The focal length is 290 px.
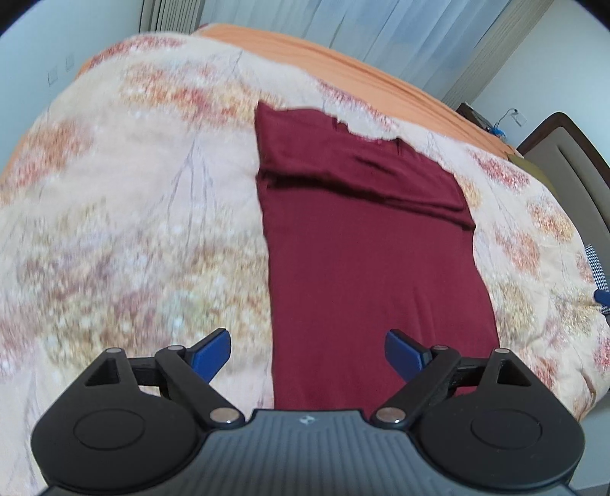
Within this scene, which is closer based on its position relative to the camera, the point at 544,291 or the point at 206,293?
the point at 206,293

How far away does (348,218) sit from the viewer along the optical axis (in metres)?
0.395

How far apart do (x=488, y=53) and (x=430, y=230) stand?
268.9cm

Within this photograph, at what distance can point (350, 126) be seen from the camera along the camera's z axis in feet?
1.653

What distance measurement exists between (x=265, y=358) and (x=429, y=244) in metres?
0.322

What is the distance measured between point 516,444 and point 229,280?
0.896 feet

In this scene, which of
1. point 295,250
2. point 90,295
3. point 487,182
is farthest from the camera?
point 487,182

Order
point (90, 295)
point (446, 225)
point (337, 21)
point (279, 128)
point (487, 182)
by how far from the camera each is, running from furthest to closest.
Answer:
point (337, 21)
point (487, 182)
point (446, 225)
point (279, 128)
point (90, 295)

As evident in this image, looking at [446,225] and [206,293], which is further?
[446,225]

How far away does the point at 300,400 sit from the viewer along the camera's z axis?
0.253m

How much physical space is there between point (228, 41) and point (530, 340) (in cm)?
131.9

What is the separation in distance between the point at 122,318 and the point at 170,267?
70mm

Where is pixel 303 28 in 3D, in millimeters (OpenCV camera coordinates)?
(-37, -1898, 1702)

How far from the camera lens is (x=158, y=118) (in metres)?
0.320

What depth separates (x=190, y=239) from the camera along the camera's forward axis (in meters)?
0.279

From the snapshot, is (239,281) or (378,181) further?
(378,181)

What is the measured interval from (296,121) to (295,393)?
0.389 m

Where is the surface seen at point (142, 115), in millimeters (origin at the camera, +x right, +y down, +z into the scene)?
(-232, -209, 309)

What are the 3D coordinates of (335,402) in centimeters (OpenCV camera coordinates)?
(2.8, 13.9, 26.5)

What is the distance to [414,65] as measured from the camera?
78.28 inches

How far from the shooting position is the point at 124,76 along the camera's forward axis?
306 mm

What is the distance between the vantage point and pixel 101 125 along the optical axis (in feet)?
0.912

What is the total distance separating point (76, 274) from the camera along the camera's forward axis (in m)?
0.208
